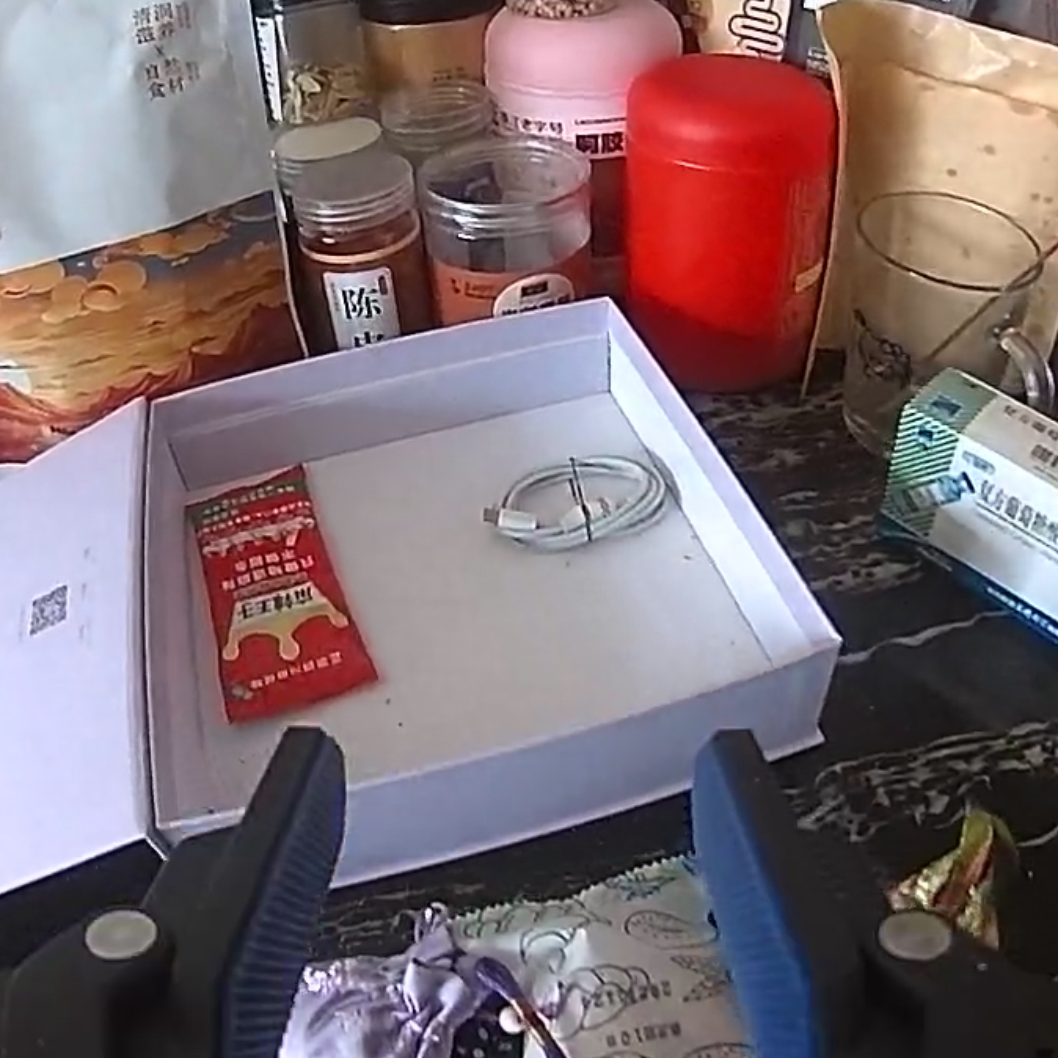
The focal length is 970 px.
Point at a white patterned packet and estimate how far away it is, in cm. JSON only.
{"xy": [645, 1024], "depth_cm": 22.4}
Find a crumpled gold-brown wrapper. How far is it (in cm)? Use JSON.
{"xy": [959, 859], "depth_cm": 21.8}
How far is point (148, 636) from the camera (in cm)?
31.7
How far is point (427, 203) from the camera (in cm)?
44.2
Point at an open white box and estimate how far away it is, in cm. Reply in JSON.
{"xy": [787, 576], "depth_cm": 32.6}
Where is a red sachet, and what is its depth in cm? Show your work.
Position in the image: (284, 584)
Edges: (210, 618), (336, 575)
Size in the image = sqrt((336 - 210)^2 + (618 - 575)^2) = 133 px
Physical size ≈ 5.6 cm
Depth = focal length * physical size / size in the image = 970 * 5.6 / 133 = 40.8 cm
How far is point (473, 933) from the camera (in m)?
0.25
